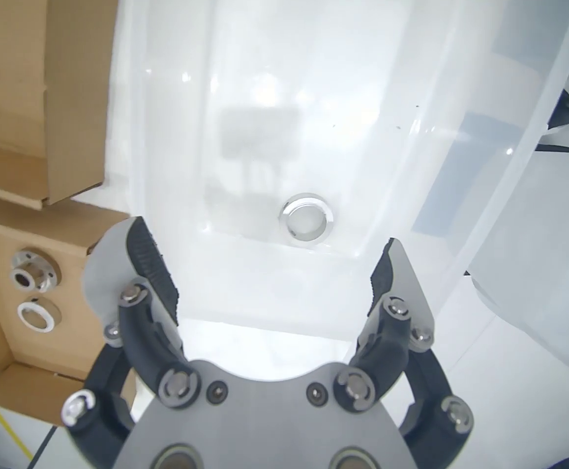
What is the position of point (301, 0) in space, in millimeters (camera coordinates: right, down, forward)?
(13, -165, 154)

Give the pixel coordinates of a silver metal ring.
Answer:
(309, 215)

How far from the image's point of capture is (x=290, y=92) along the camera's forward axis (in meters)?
0.180

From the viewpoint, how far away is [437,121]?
0.195m

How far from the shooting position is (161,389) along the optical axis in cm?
5.5

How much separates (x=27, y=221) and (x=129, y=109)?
12.0cm

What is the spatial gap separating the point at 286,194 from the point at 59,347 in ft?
1.259

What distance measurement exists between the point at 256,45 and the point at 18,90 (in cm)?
20.4

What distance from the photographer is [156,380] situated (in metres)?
0.060

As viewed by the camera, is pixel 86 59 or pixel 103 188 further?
pixel 103 188

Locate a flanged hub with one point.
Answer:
(31, 268)

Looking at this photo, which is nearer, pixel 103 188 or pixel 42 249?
pixel 103 188

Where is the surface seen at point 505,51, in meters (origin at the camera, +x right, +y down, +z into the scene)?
(0.174, -0.143, 0.172)

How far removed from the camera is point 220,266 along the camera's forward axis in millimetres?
248

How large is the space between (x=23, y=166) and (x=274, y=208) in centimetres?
21.7

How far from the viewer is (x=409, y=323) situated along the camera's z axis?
0.270 ft

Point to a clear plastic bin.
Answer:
(485,206)

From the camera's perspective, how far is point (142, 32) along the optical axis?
154 millimetres

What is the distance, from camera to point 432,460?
0.058 metres

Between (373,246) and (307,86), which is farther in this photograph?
(373,246)
